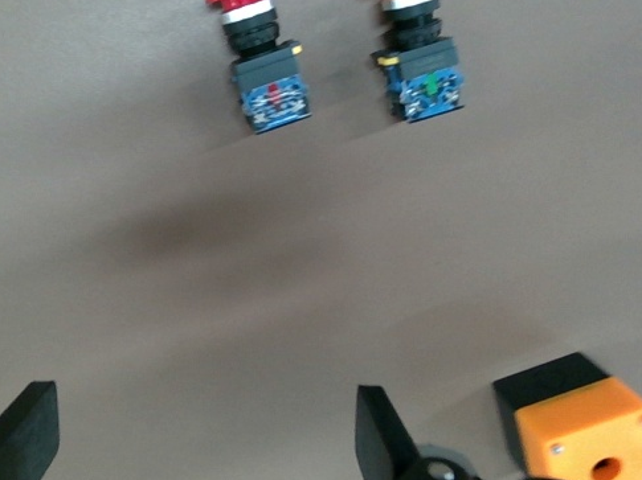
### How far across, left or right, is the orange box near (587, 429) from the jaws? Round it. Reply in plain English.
Seen from the wrist camera, the orange box near (587, 429) is offset from the fingertips by 23 centimeters to the right.

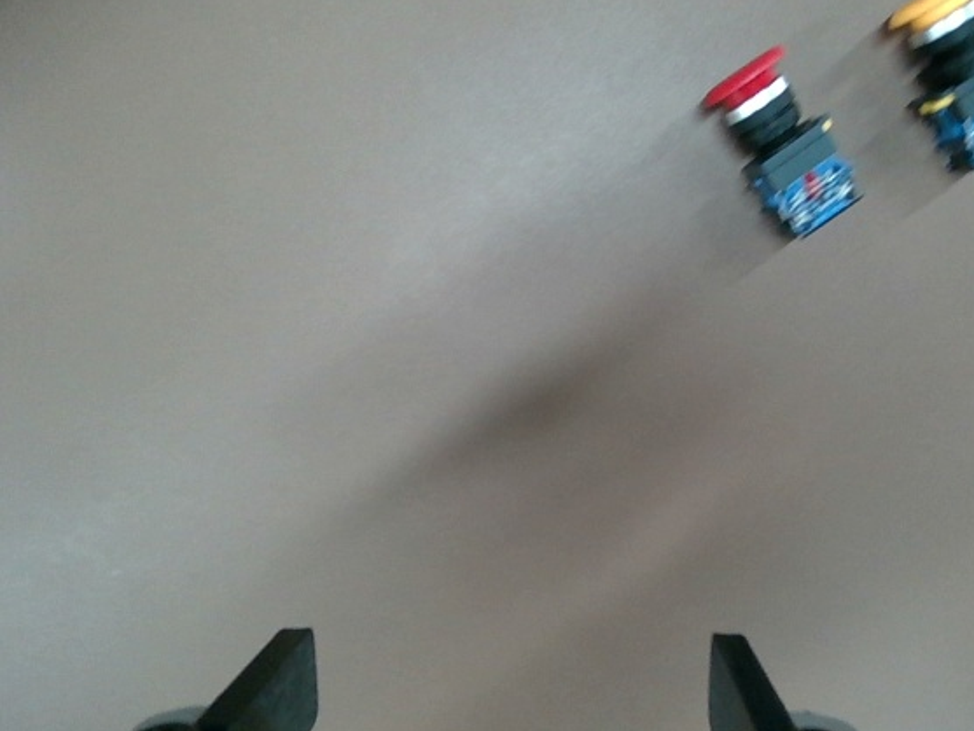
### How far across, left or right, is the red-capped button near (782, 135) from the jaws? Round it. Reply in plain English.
Seen from the wrist camera, the red-capped button near (782, 135) is offset from the fingertips by 11 centimeters to the right.

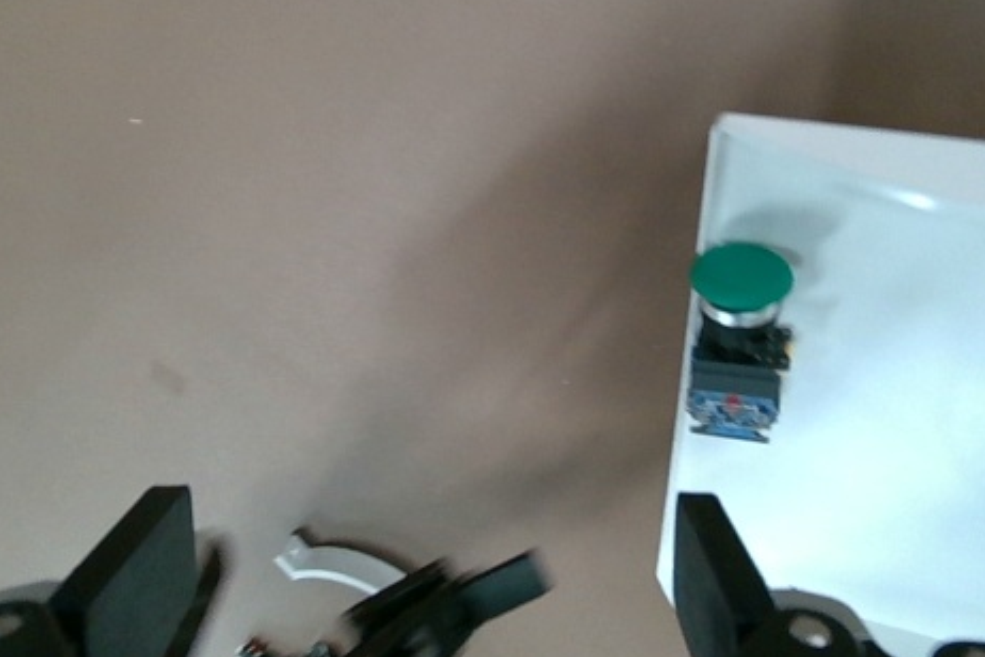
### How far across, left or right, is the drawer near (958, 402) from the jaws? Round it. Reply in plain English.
Seen from the wrist camera, the drawer near (958, 402) is offset from the fingertips by 20 centimeters to the right.

